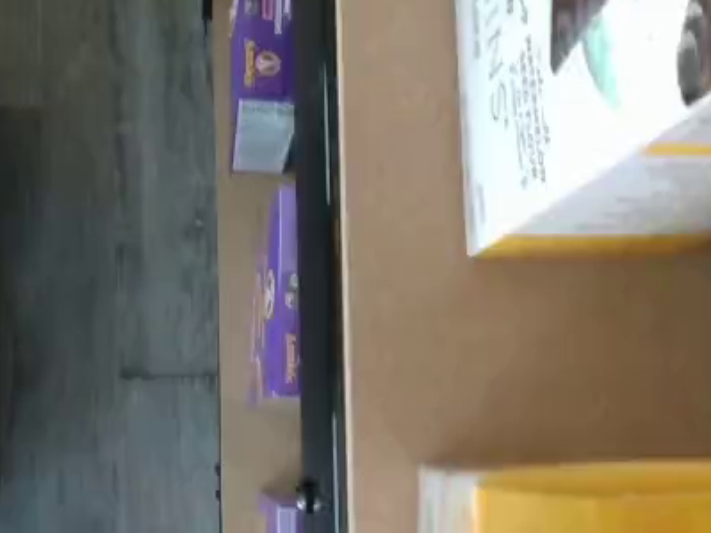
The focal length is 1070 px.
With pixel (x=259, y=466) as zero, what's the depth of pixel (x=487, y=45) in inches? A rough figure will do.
Something like -25 in.
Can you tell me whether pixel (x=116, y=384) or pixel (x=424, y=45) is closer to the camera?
Pixel (x=424, y=45) is nearer the lens.
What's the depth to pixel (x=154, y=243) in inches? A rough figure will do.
Depth: 38 in.
